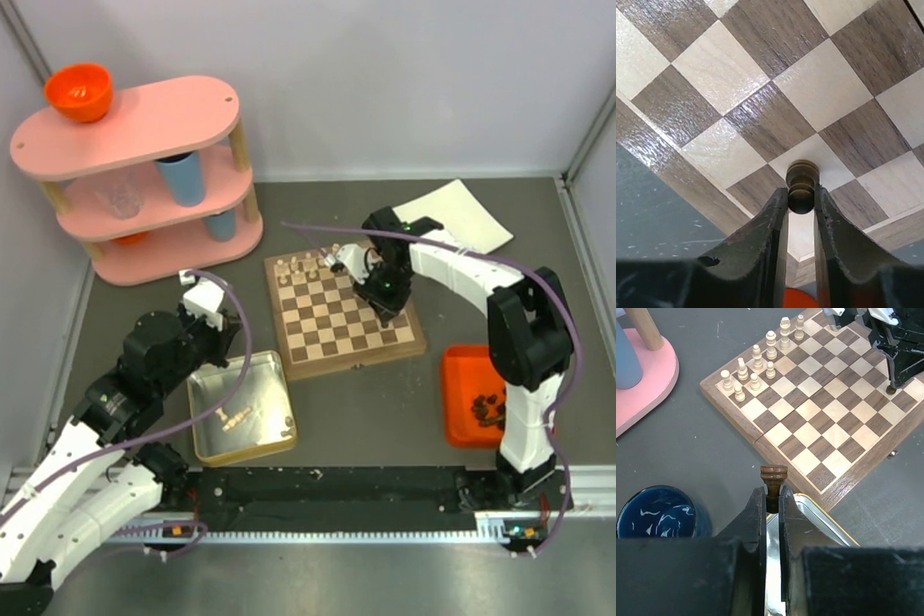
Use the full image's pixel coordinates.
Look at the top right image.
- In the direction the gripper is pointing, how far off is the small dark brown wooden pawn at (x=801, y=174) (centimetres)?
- 1.0 cm.
